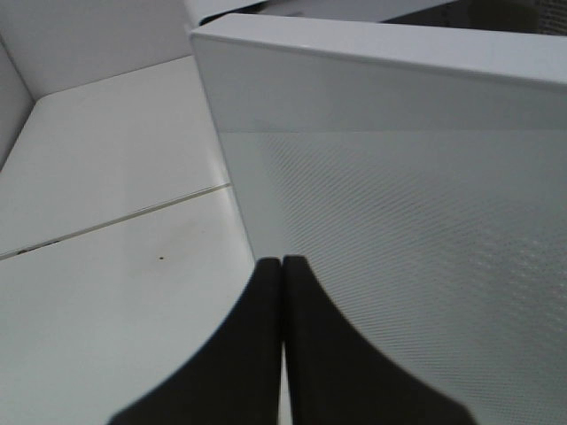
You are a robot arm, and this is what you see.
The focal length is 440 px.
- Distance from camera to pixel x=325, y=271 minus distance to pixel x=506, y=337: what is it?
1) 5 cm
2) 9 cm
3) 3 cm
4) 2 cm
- 2)
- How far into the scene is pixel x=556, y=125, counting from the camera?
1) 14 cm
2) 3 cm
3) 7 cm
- 1)
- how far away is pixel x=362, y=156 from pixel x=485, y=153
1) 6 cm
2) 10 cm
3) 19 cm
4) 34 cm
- 1)
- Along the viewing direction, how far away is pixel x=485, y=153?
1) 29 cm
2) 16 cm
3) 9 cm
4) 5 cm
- 2)
